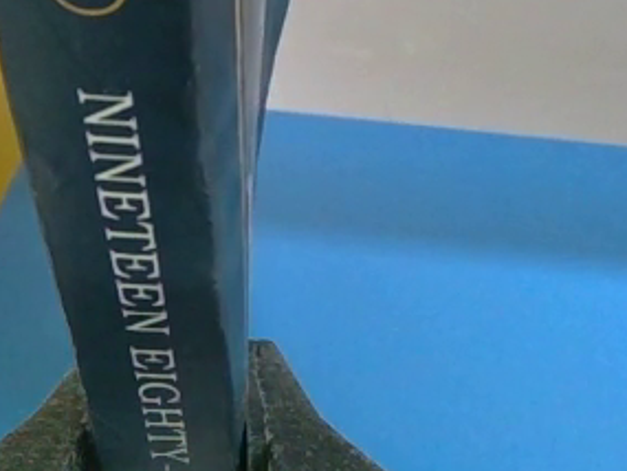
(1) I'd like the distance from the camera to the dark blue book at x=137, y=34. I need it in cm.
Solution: 6.0 centimeters
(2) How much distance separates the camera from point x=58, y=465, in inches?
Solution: 3.6 inches
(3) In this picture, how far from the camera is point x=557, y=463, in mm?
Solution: 256 millimeters
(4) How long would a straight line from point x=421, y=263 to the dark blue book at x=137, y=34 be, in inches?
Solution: 9.9 inches
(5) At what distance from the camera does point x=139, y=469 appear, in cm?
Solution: 9.7 centimeters
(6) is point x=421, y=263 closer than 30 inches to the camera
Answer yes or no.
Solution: yes
